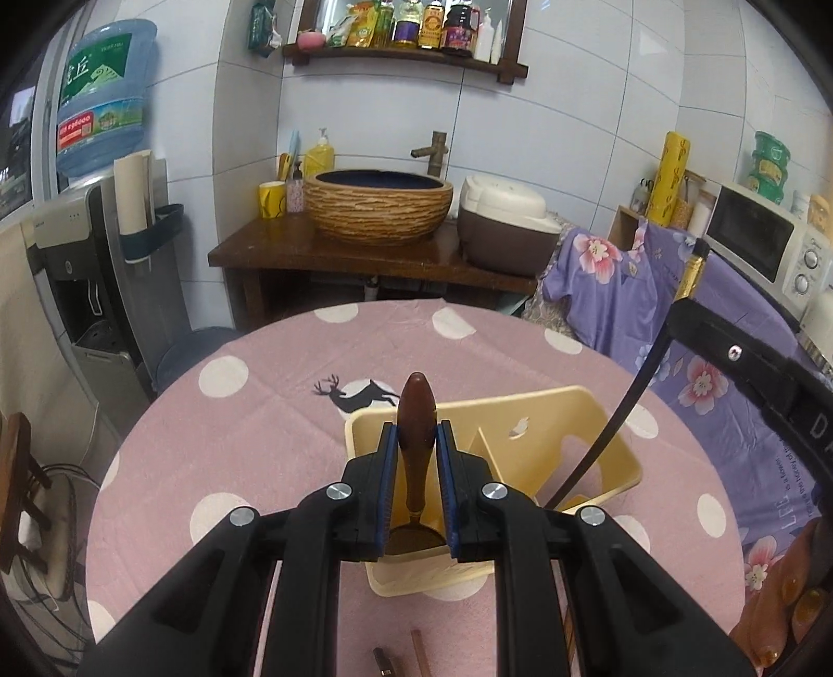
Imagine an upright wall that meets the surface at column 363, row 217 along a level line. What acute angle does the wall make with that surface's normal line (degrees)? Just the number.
77
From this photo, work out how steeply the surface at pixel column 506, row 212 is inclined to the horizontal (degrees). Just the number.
77
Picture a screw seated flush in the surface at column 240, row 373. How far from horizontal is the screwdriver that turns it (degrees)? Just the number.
90
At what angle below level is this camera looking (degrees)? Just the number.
36
